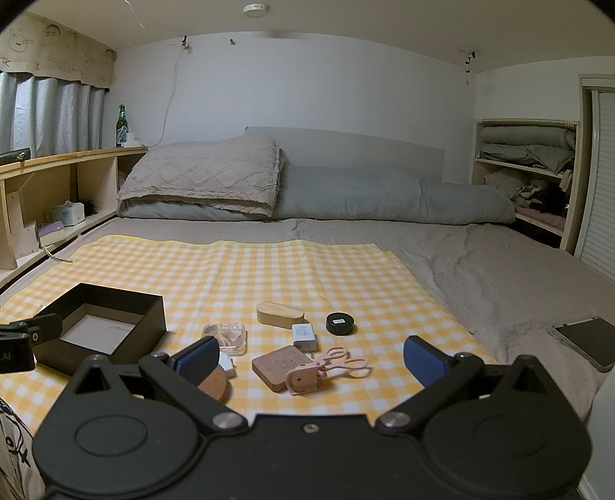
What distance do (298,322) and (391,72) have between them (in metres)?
1.51

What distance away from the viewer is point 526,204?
49.64 inches

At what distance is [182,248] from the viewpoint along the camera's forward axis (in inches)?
32.19

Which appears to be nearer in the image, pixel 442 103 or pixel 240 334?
pixel 240 334

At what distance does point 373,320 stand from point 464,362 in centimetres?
45.8

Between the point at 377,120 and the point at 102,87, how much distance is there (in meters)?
1.59

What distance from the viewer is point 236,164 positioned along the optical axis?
1.10m

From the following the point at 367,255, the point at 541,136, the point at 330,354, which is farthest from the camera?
the point at 541,136

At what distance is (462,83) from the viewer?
1338 mm

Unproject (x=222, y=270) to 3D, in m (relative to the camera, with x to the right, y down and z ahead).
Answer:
(-0.234, 0.008, 0.705)

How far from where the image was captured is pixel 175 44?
3.527ft

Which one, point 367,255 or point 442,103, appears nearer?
point 367,255

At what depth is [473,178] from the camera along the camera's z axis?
5.209ft

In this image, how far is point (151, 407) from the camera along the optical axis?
53mm

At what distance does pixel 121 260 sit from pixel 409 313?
2.491 ft

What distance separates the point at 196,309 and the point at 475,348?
52.3cm

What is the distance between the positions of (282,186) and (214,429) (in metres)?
1.24

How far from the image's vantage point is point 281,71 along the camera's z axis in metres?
1.25

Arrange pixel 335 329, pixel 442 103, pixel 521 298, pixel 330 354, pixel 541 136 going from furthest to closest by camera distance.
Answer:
pixel 442 103 > pixel 541 136 > pixel 521 298 > pixel 335 329 > pixel 330 354

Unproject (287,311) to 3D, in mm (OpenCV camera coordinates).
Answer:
(-47, 79, 501)

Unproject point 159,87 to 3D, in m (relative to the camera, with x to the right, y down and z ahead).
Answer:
(-0.843, -0.978, 1.169)

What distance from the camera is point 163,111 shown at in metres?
1.23
